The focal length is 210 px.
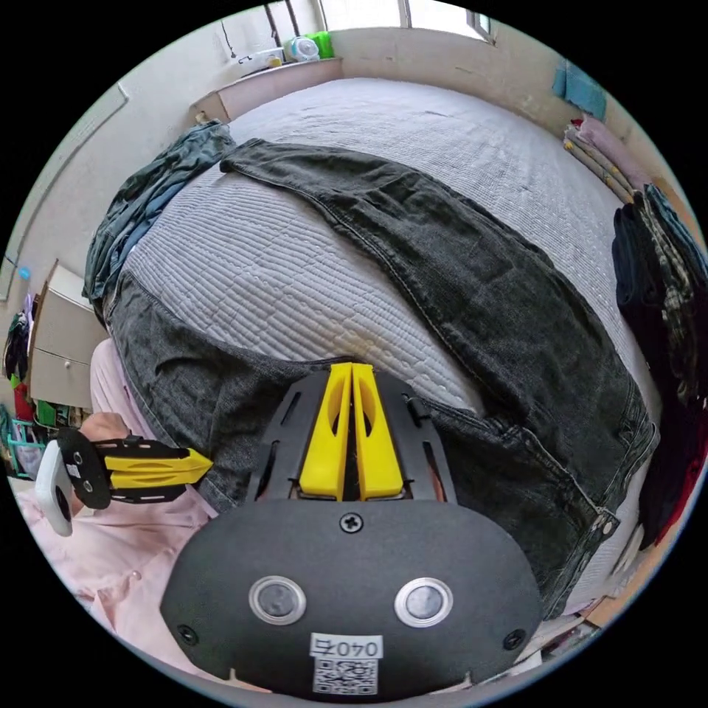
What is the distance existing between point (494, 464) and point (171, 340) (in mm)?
379

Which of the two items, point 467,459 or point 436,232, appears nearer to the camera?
point 467,459

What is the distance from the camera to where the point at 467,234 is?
199mm

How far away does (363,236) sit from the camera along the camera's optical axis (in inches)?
7.86

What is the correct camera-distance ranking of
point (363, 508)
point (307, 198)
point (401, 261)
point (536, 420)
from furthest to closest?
point (307, 198)
point (401, 261)
point (536, 420)
point (363, 508)

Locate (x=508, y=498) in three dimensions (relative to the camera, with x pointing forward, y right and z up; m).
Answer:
(0.133, 0.138, -0.124)

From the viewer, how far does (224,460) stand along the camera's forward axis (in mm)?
174

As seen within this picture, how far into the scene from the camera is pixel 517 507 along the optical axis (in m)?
0.13

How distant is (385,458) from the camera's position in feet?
0.22

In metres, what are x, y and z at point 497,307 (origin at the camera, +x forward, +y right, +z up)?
(0.177, 0.142, 0.054)

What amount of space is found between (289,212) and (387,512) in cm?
32.3

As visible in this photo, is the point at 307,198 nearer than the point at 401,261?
No

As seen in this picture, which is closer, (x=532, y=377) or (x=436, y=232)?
(x=532, y=377)

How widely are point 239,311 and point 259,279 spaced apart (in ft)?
0.14

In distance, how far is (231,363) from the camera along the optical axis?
18.4 centimetres

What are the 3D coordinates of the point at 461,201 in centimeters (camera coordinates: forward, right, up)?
(21.5, 14.5, 22.3)

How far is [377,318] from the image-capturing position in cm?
18.5

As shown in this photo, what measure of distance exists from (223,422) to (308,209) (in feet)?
0.92

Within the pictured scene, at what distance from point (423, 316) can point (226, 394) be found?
20.8 cm

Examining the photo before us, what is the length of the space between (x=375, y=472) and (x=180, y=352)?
268 mm

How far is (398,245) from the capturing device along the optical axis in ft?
0.64

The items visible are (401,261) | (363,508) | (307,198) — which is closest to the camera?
(363,508)

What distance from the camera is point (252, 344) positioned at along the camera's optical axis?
194 mm
